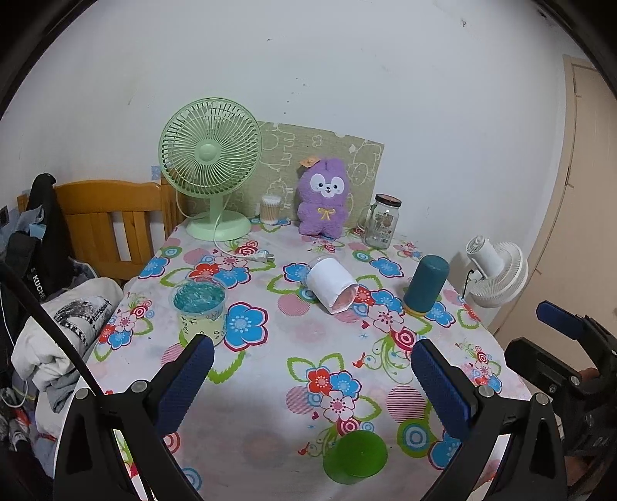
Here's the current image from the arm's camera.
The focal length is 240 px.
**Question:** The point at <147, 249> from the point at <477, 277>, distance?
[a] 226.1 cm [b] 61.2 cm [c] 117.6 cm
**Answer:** [c] 117.6 cm

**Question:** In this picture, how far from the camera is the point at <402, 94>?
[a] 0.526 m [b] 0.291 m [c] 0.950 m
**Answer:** [a] 0.526 m

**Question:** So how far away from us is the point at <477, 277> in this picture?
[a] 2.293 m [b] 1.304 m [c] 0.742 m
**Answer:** [c] 0.742 m

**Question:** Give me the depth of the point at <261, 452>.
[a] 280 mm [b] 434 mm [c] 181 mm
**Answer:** [c] 181 mm

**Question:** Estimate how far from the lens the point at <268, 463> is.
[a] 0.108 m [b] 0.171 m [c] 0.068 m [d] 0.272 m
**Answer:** [b] 0.171 m

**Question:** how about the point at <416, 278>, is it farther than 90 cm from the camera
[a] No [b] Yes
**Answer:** [a] No

